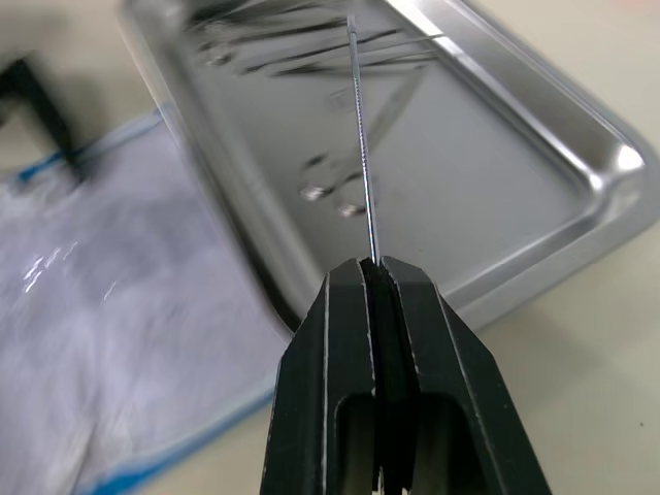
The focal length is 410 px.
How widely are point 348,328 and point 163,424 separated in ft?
0.391

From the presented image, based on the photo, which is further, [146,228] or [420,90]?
[420,90]

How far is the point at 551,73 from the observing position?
0.242m

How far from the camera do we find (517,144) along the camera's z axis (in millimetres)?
241

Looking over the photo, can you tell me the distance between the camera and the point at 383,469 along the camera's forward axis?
61mm

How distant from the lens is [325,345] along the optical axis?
0.062m

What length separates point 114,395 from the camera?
15.4cm

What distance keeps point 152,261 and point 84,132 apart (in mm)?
102

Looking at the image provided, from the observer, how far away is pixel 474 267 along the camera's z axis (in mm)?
196

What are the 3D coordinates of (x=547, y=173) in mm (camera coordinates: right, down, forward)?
(126, -41, 231)

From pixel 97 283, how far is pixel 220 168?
0.264 feet

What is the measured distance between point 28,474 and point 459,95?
289mm

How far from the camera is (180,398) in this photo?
6.05 inches

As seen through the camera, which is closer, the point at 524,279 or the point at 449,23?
the point at 524,279

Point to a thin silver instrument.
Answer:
(361,136)

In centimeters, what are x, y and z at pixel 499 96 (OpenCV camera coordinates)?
(11.0, -9.7, 26.0)

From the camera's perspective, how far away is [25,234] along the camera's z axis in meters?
0.187
